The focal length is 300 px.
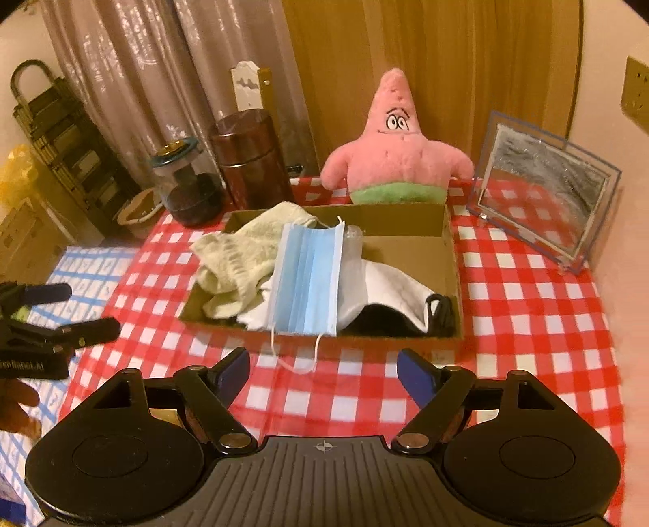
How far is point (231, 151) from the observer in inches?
16.49

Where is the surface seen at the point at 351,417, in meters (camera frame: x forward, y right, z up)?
(0.303, 0.030, -0.148)

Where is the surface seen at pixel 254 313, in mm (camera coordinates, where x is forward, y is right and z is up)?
(362, -84, -40)

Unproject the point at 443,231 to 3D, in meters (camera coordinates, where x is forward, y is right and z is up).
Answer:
(0.414, 0.173, 0.072)

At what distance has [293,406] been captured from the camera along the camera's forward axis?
0.323 m

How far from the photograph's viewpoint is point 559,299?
0.329 metres

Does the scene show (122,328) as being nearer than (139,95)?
Yes

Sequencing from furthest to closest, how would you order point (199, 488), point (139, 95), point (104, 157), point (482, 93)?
point (104, 157)
point (139, 95)
point (482, 93)
point (199, 488)

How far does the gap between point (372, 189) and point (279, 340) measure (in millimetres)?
248

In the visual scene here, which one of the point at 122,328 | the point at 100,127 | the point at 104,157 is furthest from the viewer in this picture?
the point at 104,157

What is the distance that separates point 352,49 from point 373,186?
0.784 ft

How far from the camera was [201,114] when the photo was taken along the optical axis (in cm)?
132.3

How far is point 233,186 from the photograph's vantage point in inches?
18.80

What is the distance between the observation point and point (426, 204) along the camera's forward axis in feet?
1.307

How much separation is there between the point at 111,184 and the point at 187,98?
1.067 meters

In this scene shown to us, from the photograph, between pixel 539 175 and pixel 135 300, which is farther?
pixel 135 300

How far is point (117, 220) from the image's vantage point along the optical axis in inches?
68.82

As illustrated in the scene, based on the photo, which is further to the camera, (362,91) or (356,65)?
(362,91)

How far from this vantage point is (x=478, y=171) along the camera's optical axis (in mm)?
408

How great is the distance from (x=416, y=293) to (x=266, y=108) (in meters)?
0.845

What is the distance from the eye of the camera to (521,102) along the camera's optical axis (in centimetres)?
37.0

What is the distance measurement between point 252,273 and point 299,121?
3.802ft

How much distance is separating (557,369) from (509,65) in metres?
0.459
